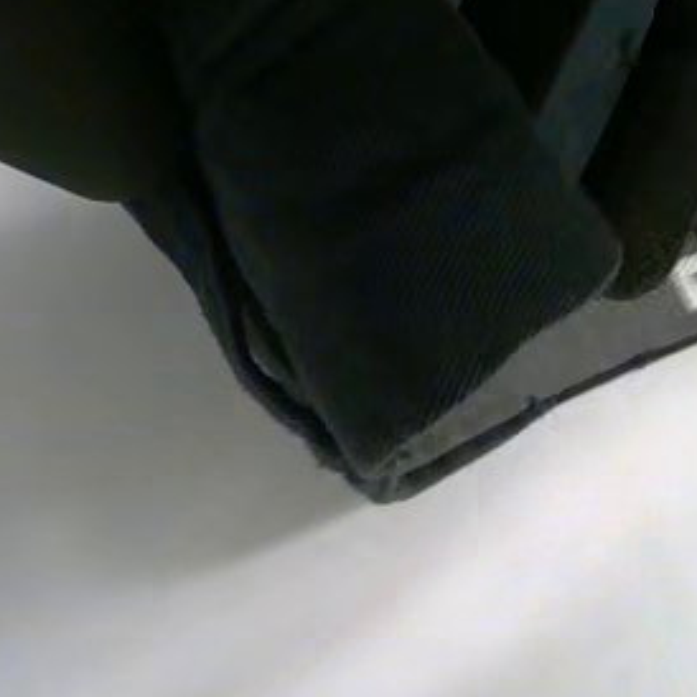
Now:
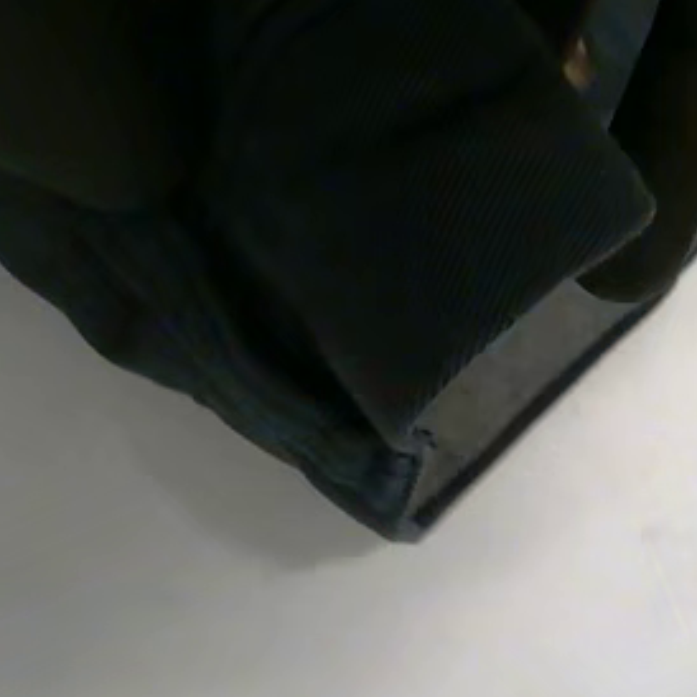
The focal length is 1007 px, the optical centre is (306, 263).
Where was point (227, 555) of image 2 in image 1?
[218, 533]
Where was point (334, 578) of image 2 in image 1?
[291, 546]
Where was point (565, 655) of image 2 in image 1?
[455, 595]
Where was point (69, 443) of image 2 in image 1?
[111, 463]
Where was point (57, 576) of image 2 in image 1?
[107, 549]
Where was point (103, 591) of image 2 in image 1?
[137, 559]
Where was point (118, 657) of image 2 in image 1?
[148, 601]
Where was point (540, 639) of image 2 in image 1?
[437, 585]
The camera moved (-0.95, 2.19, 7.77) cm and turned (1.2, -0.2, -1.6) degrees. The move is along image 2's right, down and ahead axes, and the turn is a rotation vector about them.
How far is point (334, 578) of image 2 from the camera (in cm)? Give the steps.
Same point in image 1: (291, 546)
Lens distortion: small
Corrected for the turn = (291, 546) rotated by (-1.2, 0.2, 1.6) degrees = (286, 568)
Parallax in x = 286 - 334 = -48 px
Pixels from centre = 286 - 306 = -20 px
Depth = (focal length * move right - pixels from centre * move ahead) / parallax = (1007 * (-0.95) - (-20) * 7.77) / (-48) = (-956.65 - (-155.4)) / (-48) = -801.25 / (-48) = 16.7 cm
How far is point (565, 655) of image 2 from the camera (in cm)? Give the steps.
Same point in image 1: (455, 595)
Lens distortion: small
Corrected for the turn = (455, 595) rotated by (-1.2, 0.2, 1.6) degrees = (450, 623)
Parallax in x = 450 - 565 = -115 px
Pixels from centre = 450 - 306 = 144 px
Depth = (focal length * move right - pixels from centre * move ahead) / parallax = (1007 * (-0.95) - 144 * 7.77) / (-115) = (-956.65 - 1118.88) / (-115) = -2075.53 / (-115) = 18.0 cm
